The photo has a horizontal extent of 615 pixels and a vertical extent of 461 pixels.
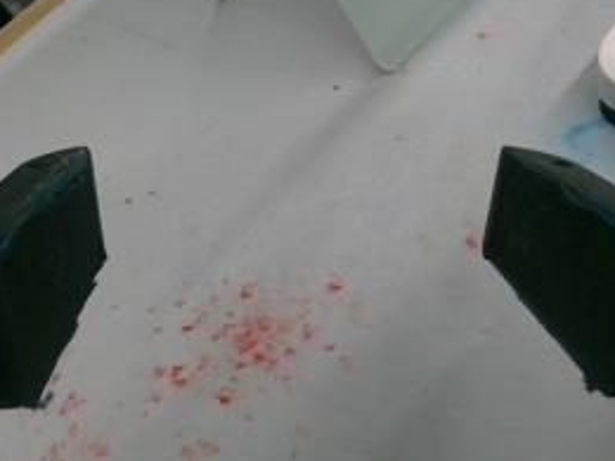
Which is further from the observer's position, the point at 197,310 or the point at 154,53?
the point at 154,53

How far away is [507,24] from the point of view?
0.22 m

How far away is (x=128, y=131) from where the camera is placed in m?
0.26

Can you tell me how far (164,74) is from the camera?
0.28m

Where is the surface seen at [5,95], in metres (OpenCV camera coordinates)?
(-0.202, -0.090, 0.324)

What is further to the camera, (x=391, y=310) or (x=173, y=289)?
(x=173, y=289)

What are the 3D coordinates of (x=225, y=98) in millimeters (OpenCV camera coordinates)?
(-41, -66, 250)

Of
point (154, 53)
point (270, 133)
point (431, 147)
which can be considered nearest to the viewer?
point (431, 147)

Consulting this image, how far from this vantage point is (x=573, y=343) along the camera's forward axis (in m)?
0.09

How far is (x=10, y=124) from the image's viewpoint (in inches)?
11.89

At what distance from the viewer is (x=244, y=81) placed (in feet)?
0.82

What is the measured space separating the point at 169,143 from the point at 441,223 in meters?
0.14

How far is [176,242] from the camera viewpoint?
0.21 m

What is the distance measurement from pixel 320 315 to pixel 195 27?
205 mm

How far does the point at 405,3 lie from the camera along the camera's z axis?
0.21 meters

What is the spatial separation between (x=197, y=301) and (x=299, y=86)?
0.365 feet

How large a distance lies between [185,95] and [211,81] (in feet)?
0.05

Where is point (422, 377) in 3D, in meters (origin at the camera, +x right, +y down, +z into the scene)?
(0.033, 0.042, 0.152)

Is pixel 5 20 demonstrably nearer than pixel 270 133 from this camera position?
No

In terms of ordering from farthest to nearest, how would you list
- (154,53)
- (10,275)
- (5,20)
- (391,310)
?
(5,20) > (154,53) > (391,310) > (10,275)

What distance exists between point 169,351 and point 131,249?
2.13 inches

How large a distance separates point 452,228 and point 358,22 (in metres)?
0.09

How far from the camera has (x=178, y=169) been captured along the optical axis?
0.764 feet
